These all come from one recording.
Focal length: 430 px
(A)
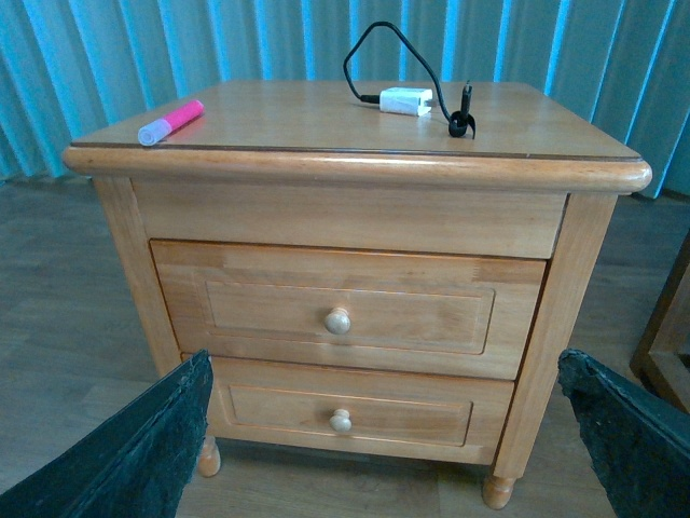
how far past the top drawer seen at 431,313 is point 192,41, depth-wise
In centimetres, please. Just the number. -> 91.0
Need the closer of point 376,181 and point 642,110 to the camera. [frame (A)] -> point 376,181
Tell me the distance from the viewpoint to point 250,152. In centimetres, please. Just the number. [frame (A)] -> 35.4
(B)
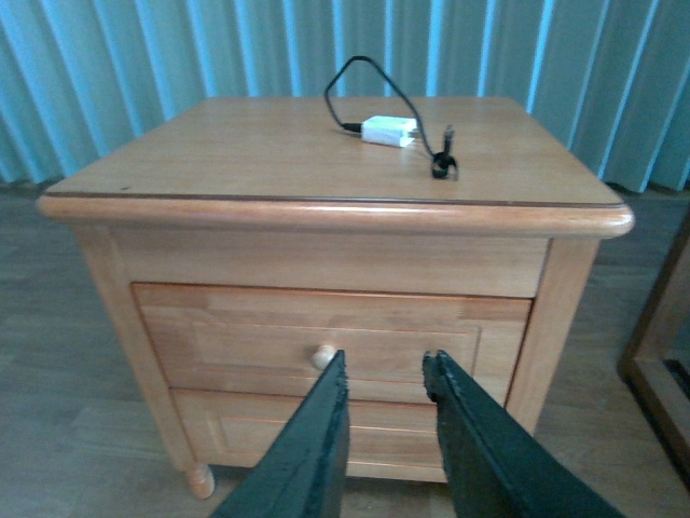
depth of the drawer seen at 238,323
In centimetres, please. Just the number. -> 42.5
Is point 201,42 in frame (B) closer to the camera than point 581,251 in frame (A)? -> No.
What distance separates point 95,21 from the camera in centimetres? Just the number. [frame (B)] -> 127.3
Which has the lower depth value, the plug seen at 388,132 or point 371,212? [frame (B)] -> point 371,212
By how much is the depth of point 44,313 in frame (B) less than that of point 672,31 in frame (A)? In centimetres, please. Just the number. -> 20.3
